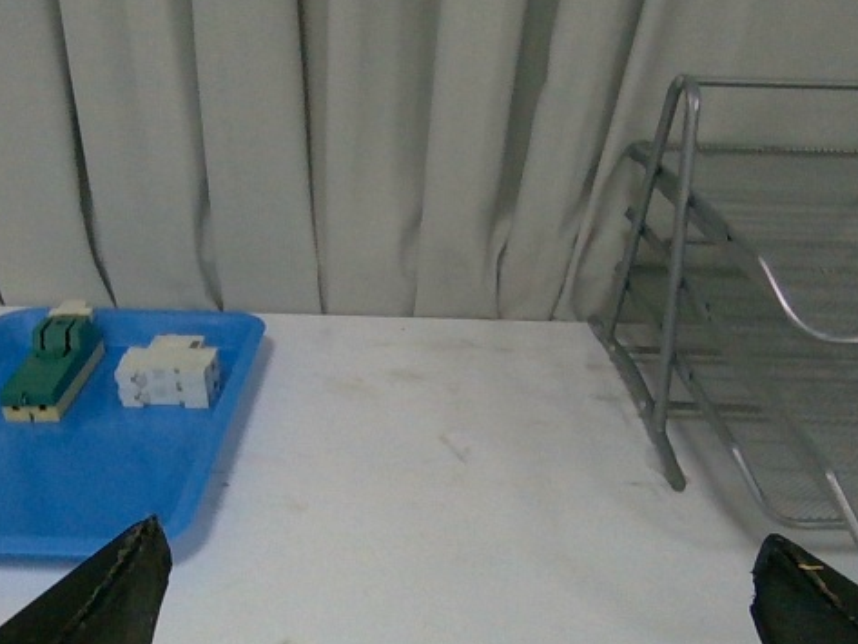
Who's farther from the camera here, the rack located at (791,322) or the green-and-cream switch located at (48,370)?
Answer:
The green-and-cream switch
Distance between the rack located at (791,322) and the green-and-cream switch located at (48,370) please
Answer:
54.9 cm
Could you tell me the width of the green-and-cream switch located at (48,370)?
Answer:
5.6 cm
